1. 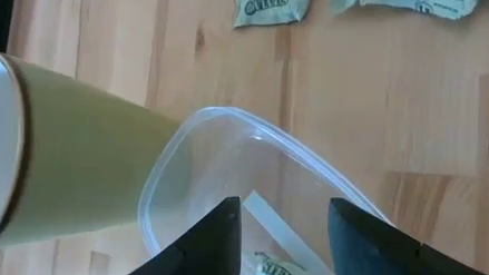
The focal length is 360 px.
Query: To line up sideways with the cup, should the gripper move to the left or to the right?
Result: Left
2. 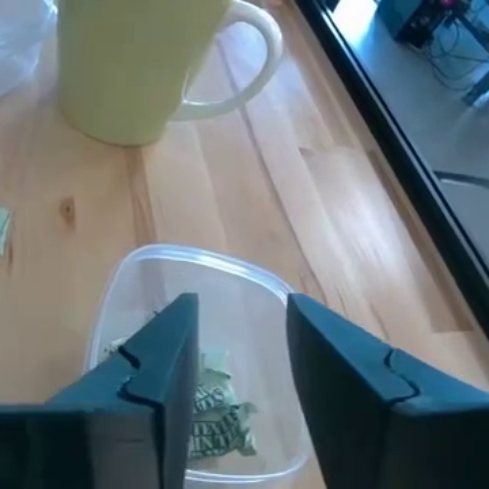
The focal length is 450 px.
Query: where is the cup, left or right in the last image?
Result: Left
